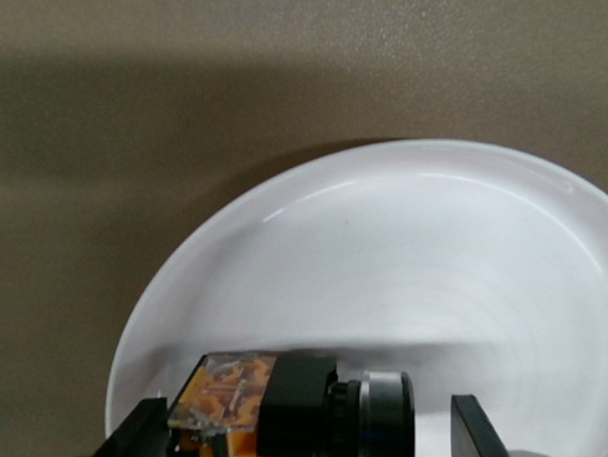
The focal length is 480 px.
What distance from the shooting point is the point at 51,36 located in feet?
0.428

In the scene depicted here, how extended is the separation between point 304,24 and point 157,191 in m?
0.063

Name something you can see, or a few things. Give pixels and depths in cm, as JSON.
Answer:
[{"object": "plate", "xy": [500, 267], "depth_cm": 14.9}, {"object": "orange switch", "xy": [290, 426], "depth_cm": 12.6}]

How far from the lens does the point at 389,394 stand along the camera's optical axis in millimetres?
133

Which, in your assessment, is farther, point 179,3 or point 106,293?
point 106,293

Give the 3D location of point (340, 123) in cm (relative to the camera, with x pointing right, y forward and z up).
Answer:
(1.1, 13.9, 3.0)

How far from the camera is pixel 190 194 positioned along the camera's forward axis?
14.4 centimetres

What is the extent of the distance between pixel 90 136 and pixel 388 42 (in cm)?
8.7

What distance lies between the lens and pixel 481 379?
0.162 metres

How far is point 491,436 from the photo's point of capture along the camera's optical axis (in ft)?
0.389

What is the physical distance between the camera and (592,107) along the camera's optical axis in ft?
0.453

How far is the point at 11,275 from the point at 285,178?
0.295 feet

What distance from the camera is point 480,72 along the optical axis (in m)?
0.135

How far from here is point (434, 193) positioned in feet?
0.457

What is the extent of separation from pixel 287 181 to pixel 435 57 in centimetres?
5.5

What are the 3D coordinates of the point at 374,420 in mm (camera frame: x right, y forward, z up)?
(19, 127, -51)

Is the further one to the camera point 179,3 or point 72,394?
point 72,394
